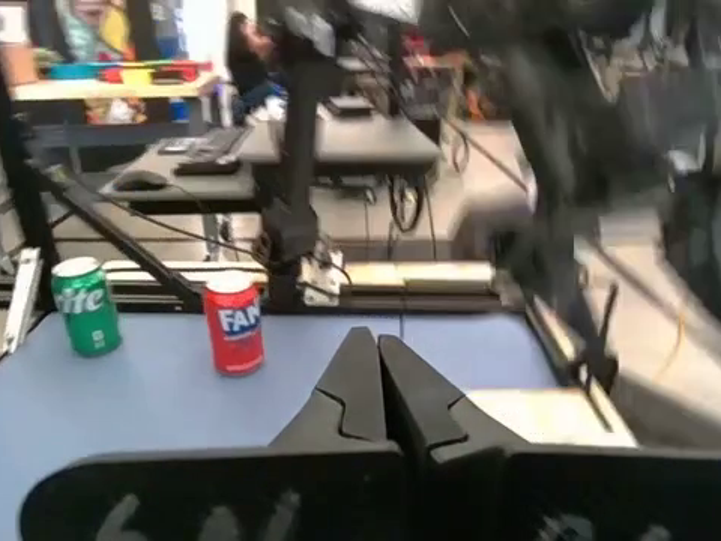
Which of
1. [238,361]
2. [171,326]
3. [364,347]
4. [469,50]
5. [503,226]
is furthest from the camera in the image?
[171,326]

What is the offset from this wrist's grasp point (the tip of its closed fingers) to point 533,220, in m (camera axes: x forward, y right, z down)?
(0.162, 0.091, -0.046)

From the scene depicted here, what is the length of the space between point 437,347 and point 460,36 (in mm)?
432

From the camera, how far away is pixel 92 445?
0.50 meters

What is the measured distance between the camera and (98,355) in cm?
63.8

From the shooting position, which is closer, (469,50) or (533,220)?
(533,220)

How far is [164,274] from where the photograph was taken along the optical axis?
0.71 meters

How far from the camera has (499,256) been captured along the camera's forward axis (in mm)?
291

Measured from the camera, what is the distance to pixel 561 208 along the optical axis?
0.957 ft

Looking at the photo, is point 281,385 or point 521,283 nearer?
point 521,283

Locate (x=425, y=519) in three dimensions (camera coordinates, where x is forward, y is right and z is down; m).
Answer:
(0.067, 0.009, 0.034)

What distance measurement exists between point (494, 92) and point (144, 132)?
2.88 metres

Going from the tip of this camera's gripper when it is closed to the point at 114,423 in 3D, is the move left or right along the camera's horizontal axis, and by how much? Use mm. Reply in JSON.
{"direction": "left", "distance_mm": 284}

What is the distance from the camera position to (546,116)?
0.31m

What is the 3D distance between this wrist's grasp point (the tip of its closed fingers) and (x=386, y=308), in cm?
64.7

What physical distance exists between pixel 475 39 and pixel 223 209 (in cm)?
84.7

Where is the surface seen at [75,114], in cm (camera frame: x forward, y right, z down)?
(274.0, -167.7, -91.6)

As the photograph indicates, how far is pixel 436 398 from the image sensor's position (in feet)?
0.24

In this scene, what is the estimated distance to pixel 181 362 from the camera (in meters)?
0.63

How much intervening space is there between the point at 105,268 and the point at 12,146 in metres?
0.24

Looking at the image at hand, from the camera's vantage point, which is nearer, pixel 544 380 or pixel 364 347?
pixel 364 347

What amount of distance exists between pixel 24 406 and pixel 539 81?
63.1 cm

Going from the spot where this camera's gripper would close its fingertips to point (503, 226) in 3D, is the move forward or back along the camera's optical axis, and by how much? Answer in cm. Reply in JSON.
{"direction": "forward", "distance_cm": 16.0}

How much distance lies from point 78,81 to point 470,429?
108.58 inches

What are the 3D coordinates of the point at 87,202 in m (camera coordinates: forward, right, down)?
(0.668, -0.390, -0.098)

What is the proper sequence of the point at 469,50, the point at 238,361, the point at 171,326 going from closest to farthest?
1. the point at 469,50
2. the point at 238,361
3. the point at 171,326

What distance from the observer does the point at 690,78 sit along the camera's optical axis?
0.26m
